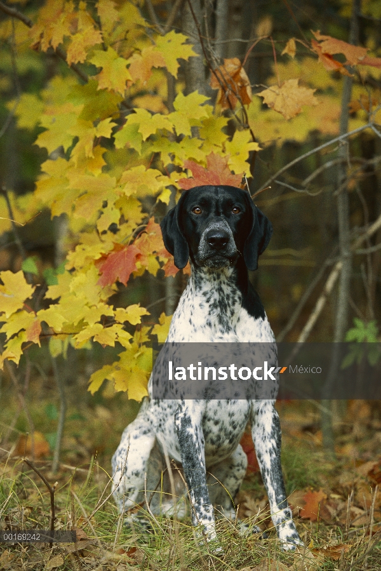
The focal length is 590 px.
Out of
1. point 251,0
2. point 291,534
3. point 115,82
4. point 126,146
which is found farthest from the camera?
point 251,0

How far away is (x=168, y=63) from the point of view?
362 centimetres

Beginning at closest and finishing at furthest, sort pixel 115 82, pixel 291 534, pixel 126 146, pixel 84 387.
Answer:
pixel 291 534
pixel 115 82
pixel 126 146
pixel 84 387

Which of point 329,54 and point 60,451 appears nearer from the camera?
point 329,54

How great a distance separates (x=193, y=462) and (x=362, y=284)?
18.1ft

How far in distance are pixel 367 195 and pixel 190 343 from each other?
165 inches

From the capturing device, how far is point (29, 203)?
577 cm

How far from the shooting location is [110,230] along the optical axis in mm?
4508

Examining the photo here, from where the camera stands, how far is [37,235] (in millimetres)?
12836

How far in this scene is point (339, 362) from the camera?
213 inches

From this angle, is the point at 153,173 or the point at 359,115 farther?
the point at 359,115

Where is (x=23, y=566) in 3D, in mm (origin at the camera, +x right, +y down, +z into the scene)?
(-723, 1213, 2541)

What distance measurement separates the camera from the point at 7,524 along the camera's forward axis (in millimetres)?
2838

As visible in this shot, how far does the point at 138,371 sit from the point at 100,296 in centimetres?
52

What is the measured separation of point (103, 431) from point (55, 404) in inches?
38.0

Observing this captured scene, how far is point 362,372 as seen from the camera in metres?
6.79

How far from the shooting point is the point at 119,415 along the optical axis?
20.6 feet

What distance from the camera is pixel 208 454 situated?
11.1 ft

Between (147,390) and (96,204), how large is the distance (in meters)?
1.21

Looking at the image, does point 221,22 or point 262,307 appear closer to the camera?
point 262,307

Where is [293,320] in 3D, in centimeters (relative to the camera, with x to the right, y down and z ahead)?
(96, 32, 546)

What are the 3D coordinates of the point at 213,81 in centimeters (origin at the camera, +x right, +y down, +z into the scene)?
(16, -136, 393)

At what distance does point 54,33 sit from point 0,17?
208 inches
